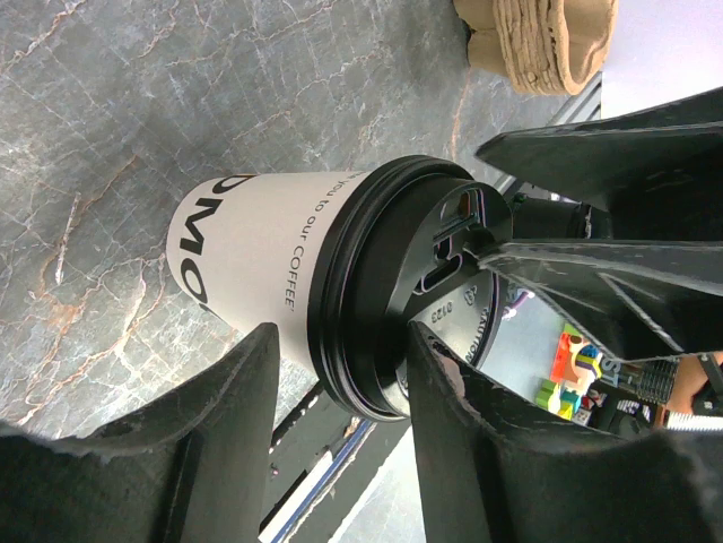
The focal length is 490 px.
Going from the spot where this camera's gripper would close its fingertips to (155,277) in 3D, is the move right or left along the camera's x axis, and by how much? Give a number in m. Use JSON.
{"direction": "left", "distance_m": 0.082}

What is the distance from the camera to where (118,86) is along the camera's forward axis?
0.589 feet

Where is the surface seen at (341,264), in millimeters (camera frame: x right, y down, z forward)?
(-5, -2, 133)

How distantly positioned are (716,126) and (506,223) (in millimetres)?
70

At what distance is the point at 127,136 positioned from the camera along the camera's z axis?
18.6 centimetres

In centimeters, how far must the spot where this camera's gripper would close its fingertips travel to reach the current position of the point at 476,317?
5.1

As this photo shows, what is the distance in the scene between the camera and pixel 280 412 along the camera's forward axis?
0.289 m

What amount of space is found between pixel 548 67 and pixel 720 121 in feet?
0.599

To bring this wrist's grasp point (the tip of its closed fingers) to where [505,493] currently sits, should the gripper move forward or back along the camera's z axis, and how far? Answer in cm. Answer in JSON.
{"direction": "back", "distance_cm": 9.4}

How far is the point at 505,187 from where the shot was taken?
0.470 metres

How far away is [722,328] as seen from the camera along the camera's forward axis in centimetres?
16.3

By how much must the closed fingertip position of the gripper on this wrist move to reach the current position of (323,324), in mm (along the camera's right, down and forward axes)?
(-4, -5, -14)

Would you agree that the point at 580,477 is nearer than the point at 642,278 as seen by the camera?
Yes

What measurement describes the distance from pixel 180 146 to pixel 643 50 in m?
0.615

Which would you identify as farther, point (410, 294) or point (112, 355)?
point (112, 355)

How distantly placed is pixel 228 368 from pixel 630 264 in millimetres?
120

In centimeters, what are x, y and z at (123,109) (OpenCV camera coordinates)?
(-9.1, -6.2, 18.3)

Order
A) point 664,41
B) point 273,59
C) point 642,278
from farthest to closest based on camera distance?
1. point 664,41
2. point 273,59
3. point 642,278

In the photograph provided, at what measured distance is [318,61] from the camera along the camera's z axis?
0.255 meters

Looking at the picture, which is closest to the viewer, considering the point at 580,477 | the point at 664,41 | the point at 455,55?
the point at 580,477

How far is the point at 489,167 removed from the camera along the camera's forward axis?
442mm

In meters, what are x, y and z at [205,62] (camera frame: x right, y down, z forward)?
(-0.067, -0.089, 0.205)

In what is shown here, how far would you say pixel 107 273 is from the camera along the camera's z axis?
19.1 cm

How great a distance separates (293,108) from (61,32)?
11.0 cm

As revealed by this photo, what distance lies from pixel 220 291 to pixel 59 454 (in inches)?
5.37

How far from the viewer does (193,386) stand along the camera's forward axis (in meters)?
0.094
